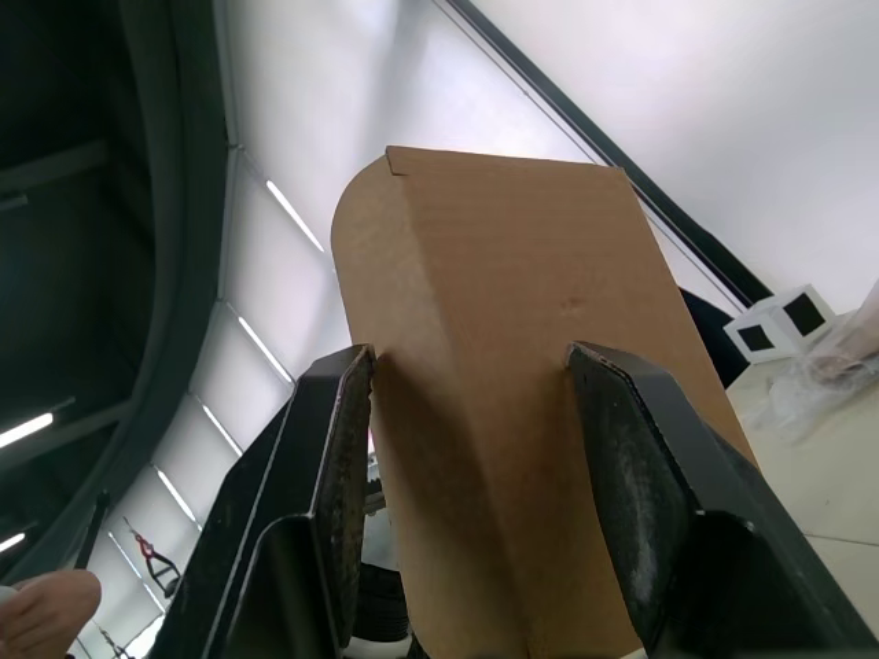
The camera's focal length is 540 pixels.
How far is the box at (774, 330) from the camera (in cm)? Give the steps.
Physical size ≈ 12.3 cm
Edges: (742, 353), (821, 298)
Size in the image = √((821 − 742)² + (353 − 298)²) = 96 px
Distance = focal length × physical size ÷ size in the image = 540 × 12.3 ÷ 96 = 69.2 cm
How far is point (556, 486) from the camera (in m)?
0.09
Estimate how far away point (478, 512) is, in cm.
8.6
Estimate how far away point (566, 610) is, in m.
0.08
